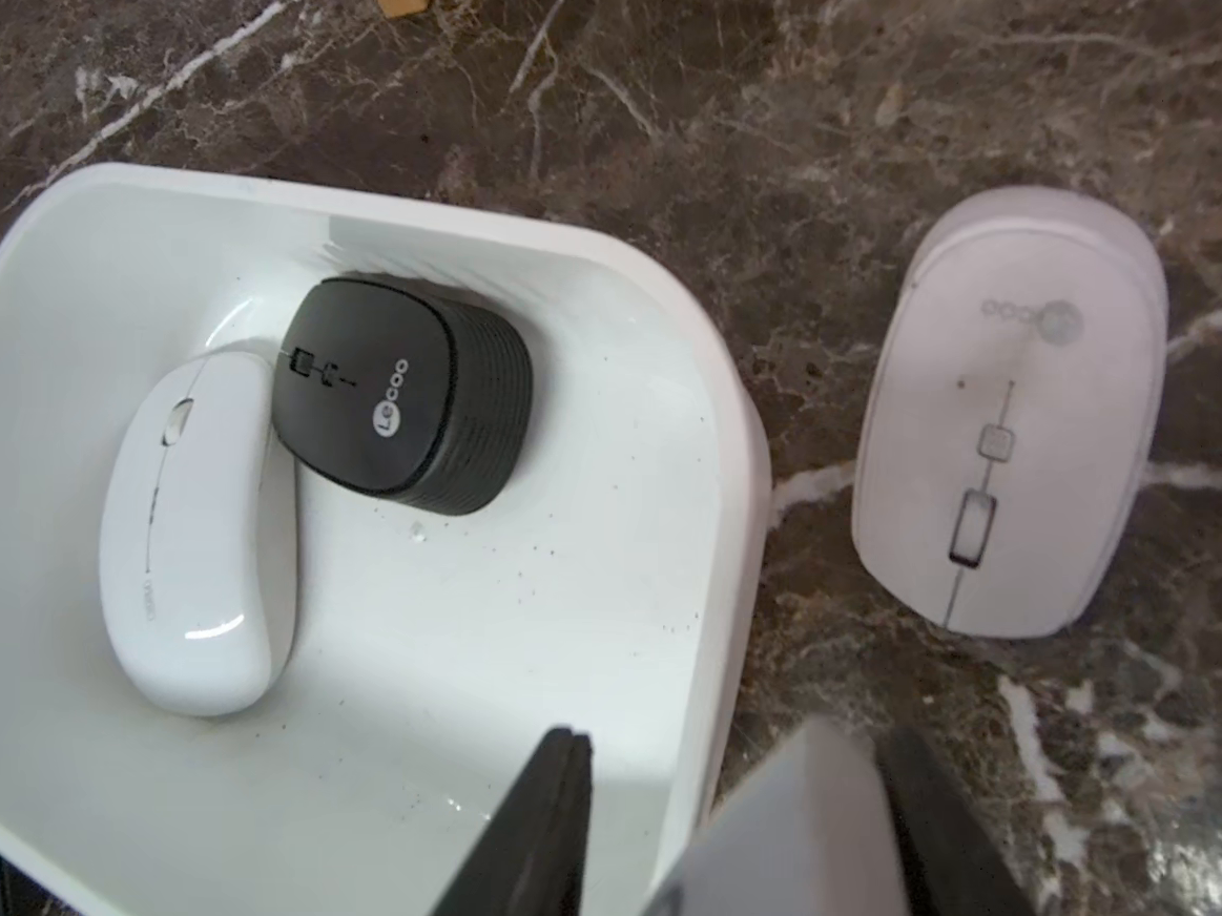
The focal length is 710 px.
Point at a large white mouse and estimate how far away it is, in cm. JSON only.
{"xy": [1023, 358], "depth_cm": 15.0}
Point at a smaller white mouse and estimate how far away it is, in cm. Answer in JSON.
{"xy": [197, 556], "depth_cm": 21.8}
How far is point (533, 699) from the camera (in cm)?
20.9
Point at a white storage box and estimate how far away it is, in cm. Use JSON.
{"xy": [260, 840], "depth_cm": 19.3}
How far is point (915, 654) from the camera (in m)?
0.178
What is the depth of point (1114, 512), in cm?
14.9
